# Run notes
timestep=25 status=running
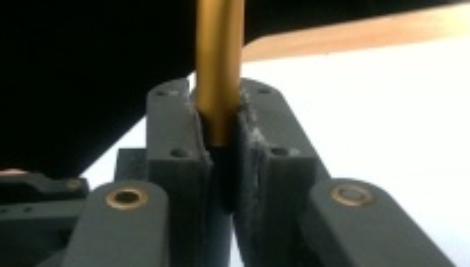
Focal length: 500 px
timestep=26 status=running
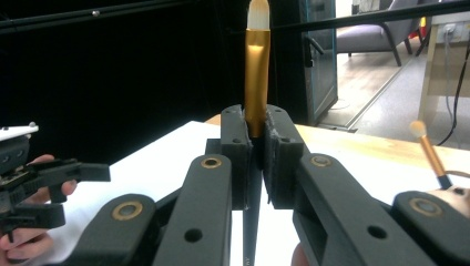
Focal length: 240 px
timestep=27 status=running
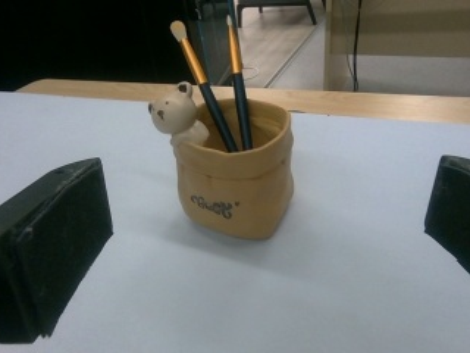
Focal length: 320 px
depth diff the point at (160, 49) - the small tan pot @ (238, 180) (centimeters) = 120.5
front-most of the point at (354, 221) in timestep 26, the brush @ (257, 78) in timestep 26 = point at (354, 221) in timestep 26
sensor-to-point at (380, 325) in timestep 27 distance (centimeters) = 16.6
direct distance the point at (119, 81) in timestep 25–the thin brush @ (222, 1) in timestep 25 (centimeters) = 123.4
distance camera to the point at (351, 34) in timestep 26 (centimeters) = 284.9
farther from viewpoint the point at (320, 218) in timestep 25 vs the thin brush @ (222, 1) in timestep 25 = thin brush @ (222, 1) in timestep 25
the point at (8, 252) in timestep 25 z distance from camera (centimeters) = 16.7
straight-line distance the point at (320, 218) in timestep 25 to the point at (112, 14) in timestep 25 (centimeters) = 128.4
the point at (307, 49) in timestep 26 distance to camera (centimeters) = 144.8
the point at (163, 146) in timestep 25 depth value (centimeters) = 8.8
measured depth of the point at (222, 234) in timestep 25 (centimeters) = 10.9
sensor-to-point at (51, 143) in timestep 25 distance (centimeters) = 115.6
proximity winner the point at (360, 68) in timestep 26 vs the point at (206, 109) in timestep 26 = point at (206, 109) in timestep 26
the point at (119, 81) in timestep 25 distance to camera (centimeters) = 129.0
